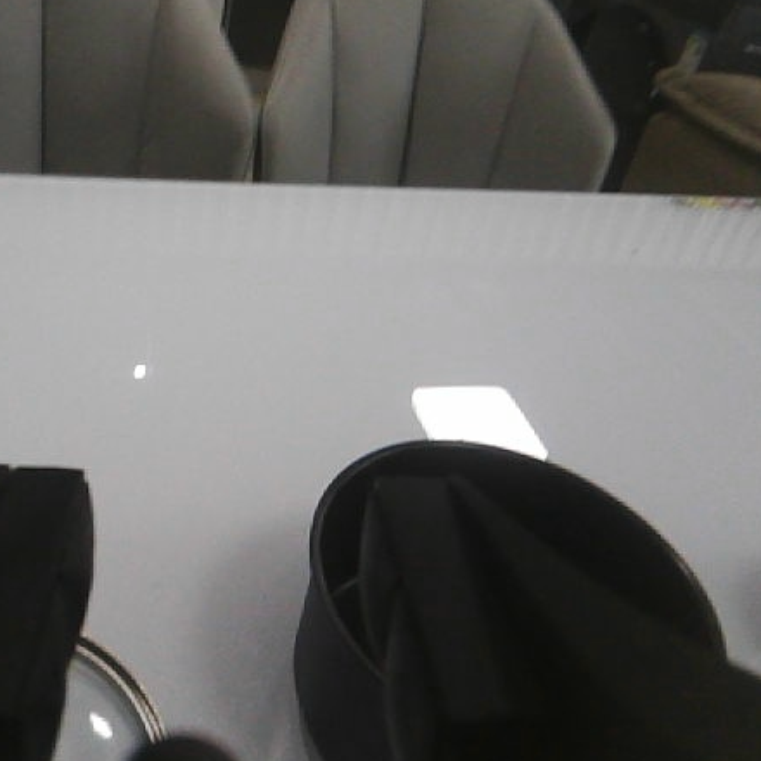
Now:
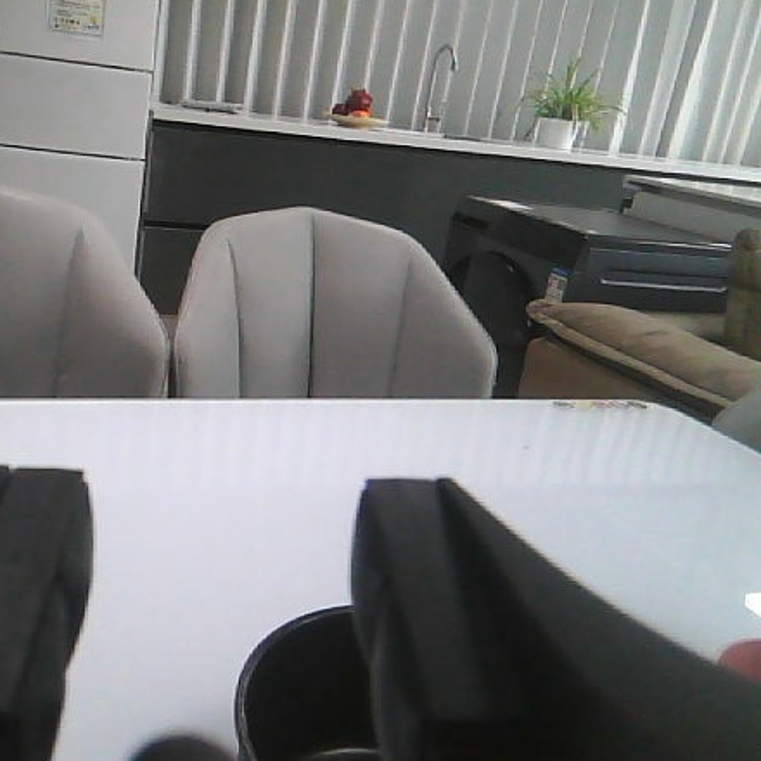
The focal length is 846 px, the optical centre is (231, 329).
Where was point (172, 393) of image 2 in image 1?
[257, 169]
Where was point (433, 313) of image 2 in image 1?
[551, 88]
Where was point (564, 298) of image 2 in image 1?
[700, 66]
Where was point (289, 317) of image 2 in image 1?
[389, 87]
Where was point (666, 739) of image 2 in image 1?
on the gripper
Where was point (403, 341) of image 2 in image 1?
[513, 118]
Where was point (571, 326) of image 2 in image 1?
[702, 100]
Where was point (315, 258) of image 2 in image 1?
[424, 18]
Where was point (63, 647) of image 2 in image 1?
on the gripper
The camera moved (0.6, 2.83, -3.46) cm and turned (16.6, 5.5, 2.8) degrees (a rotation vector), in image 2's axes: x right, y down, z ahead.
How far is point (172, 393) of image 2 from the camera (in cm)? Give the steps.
In image 1: (257, 169)
Lens distortion: small
Without the rotation = (257, 169) rotated by (-16.6, -5.5, -2.8) degrees = (174, 417)
Shift in y = 417 − 393 = 24 px
Pixels from centre = 417 − 329 = 88 px
Depth = (focal length × move down − pixels from centre × move ahead) ÷ shift = (846 × 2.83 − 88 × (-3.46)) ÷ 24 = (2394.18 − (-304.48)) ÷ 24 = 2698.66 ÷ 24 = 112.4 cm
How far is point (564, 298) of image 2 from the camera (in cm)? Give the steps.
In image 1: (700, 66)
Lens distortion: small
Without the rotation = (700, 66) rotated by (-16.6, -5.5, -2.8) degrees = (573, 307)
Shift in x = 573 − 564 = 9 px, too small to triangulate
Depth ≈ 205.3 cm
